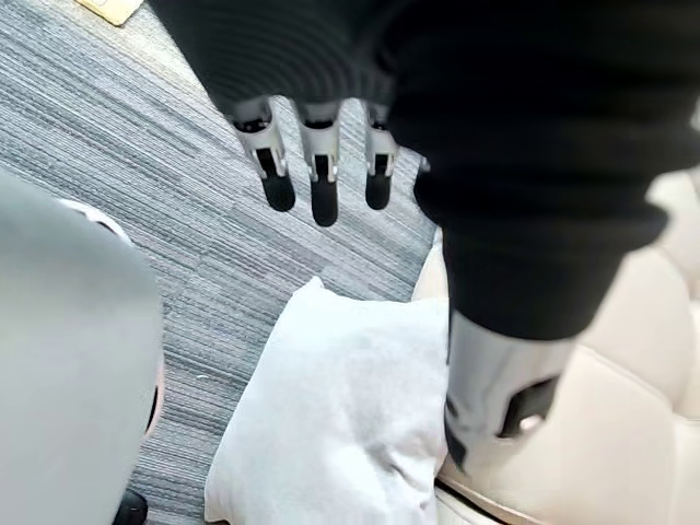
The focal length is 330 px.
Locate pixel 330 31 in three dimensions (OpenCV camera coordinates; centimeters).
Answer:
(-0.5, -4.2, 5.8)

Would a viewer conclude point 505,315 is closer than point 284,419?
Yes

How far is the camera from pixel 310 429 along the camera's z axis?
1.236 feet

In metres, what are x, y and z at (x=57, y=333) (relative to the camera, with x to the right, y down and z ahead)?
(-0.124, 0.025, 0.134)

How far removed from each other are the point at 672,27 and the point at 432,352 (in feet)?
1.090

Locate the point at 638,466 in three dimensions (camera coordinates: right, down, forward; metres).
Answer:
(0.329, 0.232, 0.387)

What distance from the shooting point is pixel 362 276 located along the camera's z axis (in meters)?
0.698

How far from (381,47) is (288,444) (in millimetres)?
420

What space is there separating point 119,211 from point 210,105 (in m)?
0.255

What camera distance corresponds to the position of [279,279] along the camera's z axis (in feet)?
2.031

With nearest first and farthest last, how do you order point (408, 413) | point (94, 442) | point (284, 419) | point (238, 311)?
point (94, 442) < point (408, 413) < point (284, 419) < point (238, 311)

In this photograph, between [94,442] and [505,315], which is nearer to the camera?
[505,315]

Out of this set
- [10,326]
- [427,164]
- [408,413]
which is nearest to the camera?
[427,164]

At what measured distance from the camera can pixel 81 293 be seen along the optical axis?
146 millimetres

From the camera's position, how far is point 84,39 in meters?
0.535

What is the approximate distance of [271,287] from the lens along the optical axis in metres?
0.610

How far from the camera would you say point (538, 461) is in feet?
1.126

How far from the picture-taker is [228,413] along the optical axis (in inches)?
21.55

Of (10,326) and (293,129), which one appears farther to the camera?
(293,129)

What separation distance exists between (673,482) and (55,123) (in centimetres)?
101.5

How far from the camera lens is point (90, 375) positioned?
0.478 feet

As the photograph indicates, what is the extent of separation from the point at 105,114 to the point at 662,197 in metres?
0.893

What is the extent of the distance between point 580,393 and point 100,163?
2.405 feet
